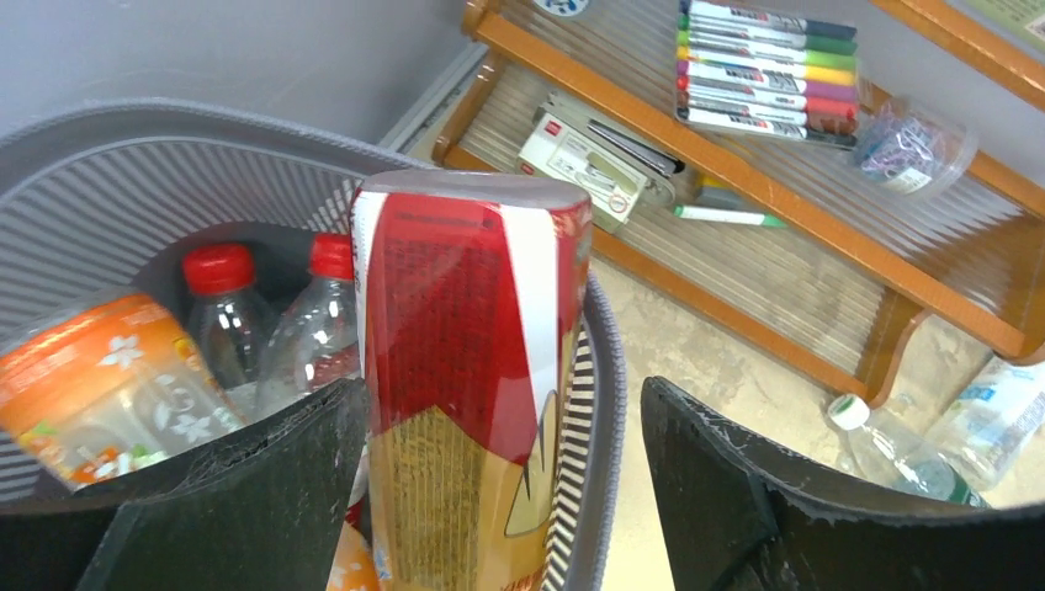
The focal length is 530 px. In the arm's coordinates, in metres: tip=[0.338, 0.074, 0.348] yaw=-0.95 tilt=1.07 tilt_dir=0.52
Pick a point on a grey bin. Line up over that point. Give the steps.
Grey bin: pixel (139, 179)
Where the gripper would land: (503, 386)
Offset right in the image ≈ -0.139 m
Offset up in the image ≈ 0.084 m
Image right, in the arm's axes = (cos(yaw), sin(yaw)) = (cos(-0.95), sin(-0.95)) = (0.582, -0.813)
Image up, in the arm's axes = (-sin(yaw), cos(yaw)) = (0.813, 0.582)
Move = offset right × image right + offset up × image up = -0.139 × (0.582, -0.813) + 0.084 × (0.813, 0.582) = (-0.013, 0.162) m
Target = tip + move = (0.338, 0.074) + (-0.013, 0.162) = (0.325, 0.236) m
Length of the move = √((-0.013)² + 0.162²) = 0.163 m
Lined up before moving (within 0.02 m)? 0.163 ≥ 0.02, so no
